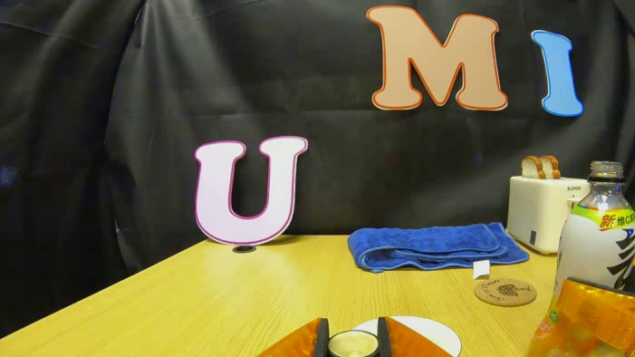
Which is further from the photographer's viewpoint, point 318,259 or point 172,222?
point 172,222

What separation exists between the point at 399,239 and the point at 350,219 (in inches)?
8.20

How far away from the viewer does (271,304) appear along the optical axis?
33.8cm

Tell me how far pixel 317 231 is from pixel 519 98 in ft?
2.182

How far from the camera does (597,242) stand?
10.2cm

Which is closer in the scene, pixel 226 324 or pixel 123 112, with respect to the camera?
pixel 226 324

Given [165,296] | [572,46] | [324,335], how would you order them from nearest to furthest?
1. [324,335]
2. [165,296]
3. [572,46]

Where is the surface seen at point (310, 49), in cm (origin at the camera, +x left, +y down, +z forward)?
(2.8, -37.8, 68.4)

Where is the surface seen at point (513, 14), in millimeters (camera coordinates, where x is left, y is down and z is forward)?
(-540, -564, 570)

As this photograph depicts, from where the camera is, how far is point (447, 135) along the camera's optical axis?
63.4 cm

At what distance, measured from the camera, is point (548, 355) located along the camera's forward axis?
0.116m

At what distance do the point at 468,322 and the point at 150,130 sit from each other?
0.807 metres

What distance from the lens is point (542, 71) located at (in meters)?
0.562

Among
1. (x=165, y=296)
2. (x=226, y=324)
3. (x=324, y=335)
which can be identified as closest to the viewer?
(x=324, y=335)

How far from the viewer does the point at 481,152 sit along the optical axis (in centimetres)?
62.7

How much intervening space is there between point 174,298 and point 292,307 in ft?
0.562

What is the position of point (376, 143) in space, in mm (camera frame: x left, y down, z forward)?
(-138, -95, 674)

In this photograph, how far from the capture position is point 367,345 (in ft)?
0.357

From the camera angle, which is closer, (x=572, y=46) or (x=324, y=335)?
(x=324, y=335)

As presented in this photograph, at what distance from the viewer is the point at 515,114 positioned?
1.970ft

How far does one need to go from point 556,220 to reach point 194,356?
589 millimetres

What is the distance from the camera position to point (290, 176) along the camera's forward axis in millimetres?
707

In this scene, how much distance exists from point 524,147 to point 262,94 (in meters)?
0.699
